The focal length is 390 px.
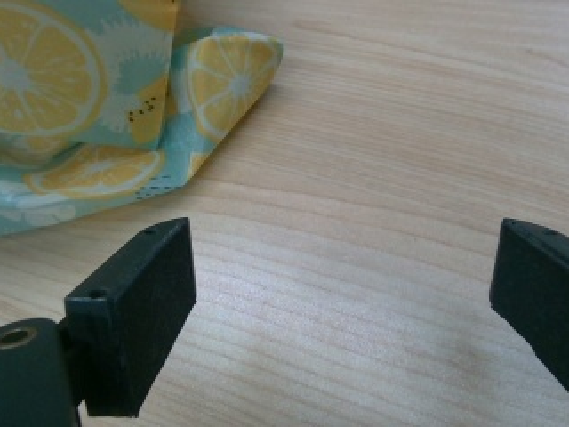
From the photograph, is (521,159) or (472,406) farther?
(521,159)

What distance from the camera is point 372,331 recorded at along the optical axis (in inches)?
4.95

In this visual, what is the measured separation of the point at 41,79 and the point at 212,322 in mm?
103

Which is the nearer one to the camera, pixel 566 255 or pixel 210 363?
pixel 566 255

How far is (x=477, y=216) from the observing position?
13.8 cm

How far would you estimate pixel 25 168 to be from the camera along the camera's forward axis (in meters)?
0.162

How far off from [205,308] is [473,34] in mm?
176

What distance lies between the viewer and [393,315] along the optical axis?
12.7 centimetres

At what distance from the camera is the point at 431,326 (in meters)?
0.123

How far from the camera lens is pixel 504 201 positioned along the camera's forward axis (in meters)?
0.139

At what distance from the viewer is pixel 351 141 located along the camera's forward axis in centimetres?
16.4

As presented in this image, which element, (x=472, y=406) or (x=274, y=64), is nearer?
(x=472, y=406)

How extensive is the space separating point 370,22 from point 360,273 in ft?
0.451

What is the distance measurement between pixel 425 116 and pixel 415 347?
3.81 inches

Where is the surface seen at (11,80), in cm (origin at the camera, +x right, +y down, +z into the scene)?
(-9.3, -4.5, 13.7)

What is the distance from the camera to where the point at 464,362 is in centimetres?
11.7

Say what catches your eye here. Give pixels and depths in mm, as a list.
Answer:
- cloth (66, 107): 145 mm

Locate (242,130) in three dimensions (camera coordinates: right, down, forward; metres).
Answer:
(-0.019, -0.037, 0.177)
